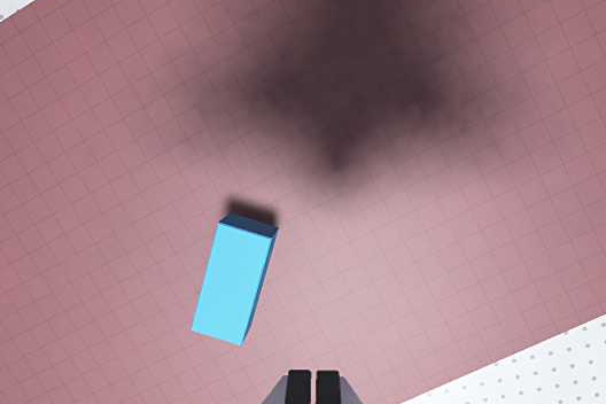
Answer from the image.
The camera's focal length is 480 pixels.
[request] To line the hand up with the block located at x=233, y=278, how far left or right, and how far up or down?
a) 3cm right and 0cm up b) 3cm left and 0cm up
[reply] b
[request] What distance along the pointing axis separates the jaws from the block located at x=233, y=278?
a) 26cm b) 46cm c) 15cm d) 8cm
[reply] d
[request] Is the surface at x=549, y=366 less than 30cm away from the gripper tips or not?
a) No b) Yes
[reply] b
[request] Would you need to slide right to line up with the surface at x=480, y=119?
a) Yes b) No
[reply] a
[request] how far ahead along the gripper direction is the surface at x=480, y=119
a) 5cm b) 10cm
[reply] b
